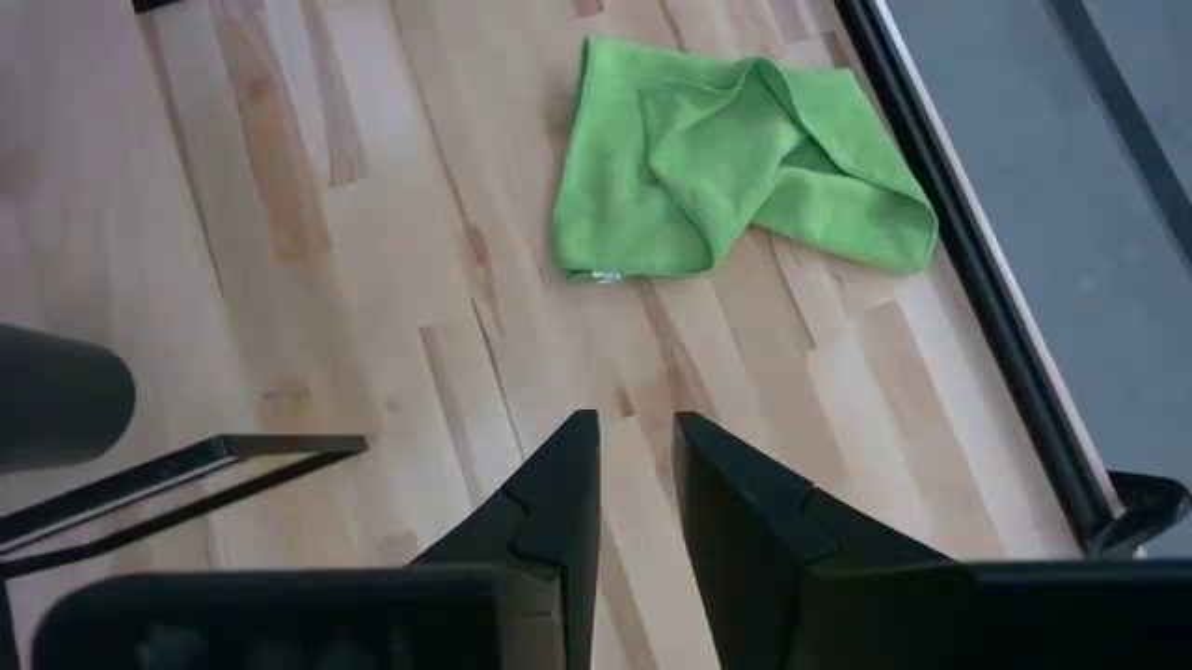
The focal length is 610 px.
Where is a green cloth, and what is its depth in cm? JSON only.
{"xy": [721, 146], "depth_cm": 45.8}
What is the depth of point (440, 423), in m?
0.44
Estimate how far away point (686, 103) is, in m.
0.46
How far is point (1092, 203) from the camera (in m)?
1.47
